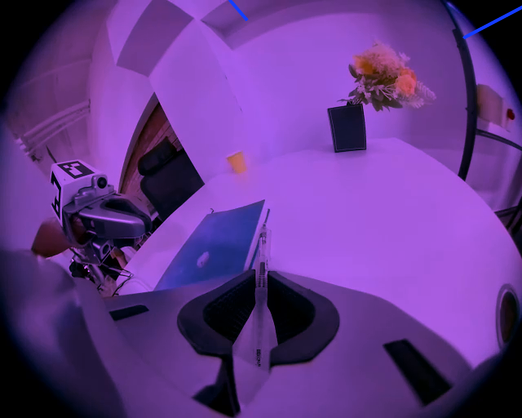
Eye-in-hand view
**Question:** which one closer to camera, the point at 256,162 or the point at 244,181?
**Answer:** The point at 244,181 is closer.

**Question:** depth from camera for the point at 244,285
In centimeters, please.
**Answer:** Maybe 8.7 centimetres.

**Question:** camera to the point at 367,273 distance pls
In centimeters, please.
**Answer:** 7.9 centimetres or so.

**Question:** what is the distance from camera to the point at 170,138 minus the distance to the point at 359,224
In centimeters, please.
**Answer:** My estimate is 65.3 centimetres.

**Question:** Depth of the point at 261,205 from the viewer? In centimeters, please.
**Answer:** Roughly 19.6 centimetres from the viewpoint.

